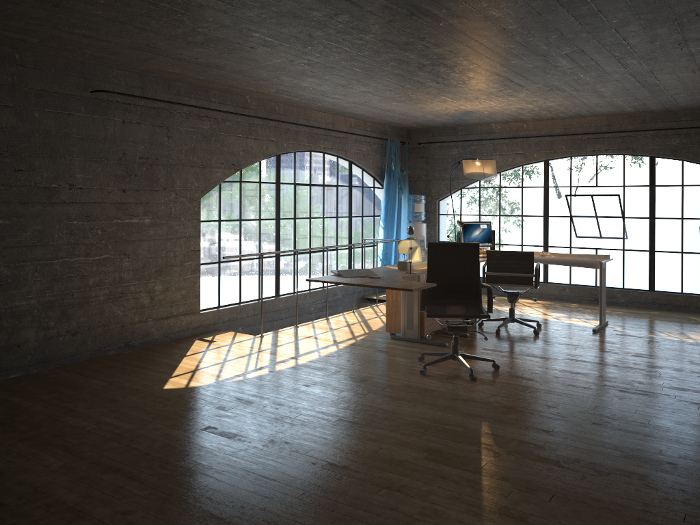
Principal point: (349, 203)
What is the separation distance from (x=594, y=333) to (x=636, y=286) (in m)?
13.3

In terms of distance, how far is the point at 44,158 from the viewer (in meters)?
4.80

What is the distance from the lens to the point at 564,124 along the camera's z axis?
8.34 metres

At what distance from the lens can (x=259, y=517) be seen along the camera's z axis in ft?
8.45

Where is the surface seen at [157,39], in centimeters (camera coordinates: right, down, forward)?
(-139, -118, 436)

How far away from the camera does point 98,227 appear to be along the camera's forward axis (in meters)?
5.20

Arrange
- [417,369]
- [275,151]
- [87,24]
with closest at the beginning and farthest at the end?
[87,24], [417,369], [275,151]

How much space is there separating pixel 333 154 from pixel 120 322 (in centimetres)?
372

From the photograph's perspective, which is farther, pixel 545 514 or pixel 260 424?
pixel 260 424

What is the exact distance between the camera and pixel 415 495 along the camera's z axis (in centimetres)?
278

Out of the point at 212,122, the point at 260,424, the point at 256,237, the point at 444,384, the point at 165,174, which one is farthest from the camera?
the point at 256,237

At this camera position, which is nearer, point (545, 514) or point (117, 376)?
point (545, 514)

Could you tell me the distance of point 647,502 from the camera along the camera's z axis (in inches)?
107

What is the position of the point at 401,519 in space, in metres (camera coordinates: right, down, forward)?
(0.22, 1.34, 2.56)

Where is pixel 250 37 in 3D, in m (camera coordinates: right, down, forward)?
(-0.71, -1.18, 4.28)

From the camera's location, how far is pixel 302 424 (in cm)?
365

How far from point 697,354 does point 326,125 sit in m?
4.86

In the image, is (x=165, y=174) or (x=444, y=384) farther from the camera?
(x=165, y=174)

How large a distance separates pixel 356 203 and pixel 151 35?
36.0m

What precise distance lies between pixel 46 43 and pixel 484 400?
13.4 ft

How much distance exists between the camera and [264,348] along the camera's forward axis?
553 cm

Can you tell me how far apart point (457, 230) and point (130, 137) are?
31.3m

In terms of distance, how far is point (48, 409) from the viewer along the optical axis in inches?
154
